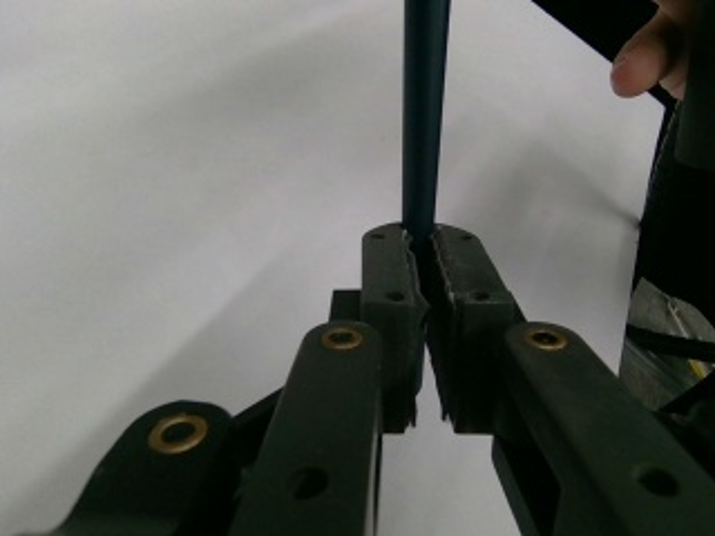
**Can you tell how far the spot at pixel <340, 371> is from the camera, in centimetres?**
The spot at pixel <340, 371> sits about 6.7 cm away.

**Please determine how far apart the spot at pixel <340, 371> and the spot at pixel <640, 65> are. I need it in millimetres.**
Roughly 125 mm.

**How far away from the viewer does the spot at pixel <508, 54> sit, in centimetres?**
That's 32.5 cm.

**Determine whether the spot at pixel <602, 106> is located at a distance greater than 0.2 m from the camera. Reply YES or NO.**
YES

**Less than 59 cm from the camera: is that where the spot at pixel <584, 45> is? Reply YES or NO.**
YES

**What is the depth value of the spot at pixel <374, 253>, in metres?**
Depth: 0.100 m.

